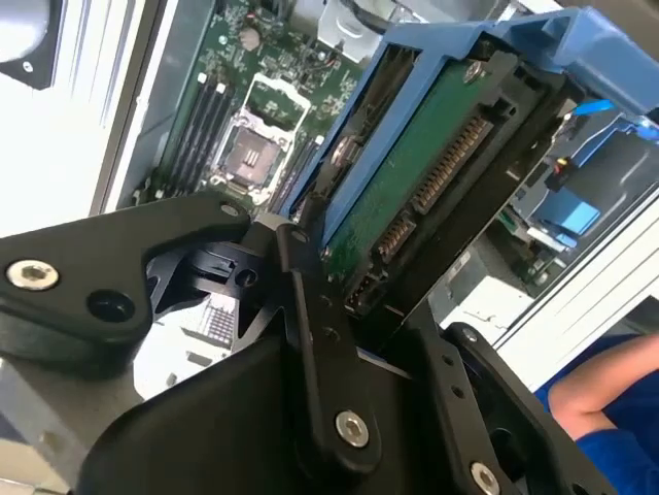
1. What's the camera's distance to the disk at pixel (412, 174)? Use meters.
0.105 m
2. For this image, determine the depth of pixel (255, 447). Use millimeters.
63 mm
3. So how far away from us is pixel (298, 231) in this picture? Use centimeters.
12.0 cm
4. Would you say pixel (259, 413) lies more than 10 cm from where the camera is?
No
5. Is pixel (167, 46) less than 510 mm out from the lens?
Yes
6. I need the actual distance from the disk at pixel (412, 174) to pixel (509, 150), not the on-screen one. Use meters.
0.024 m
